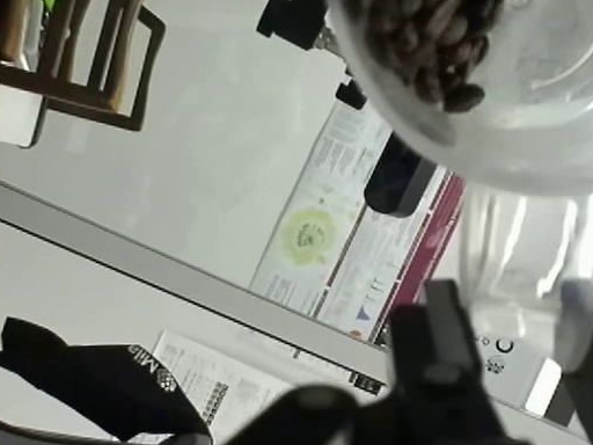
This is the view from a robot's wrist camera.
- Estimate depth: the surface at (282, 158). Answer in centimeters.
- It's roughly 272.6 centimeters from the lens.
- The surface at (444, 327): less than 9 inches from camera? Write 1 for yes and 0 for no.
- 1
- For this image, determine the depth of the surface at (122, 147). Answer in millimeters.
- Roughly 2644 millimeters from the viewpoint.
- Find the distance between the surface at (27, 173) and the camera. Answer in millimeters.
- Depth: 2611 millimeters.
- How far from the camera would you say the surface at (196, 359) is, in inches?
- Maybe 105.6 inches.
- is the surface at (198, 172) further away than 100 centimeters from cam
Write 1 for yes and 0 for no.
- 1
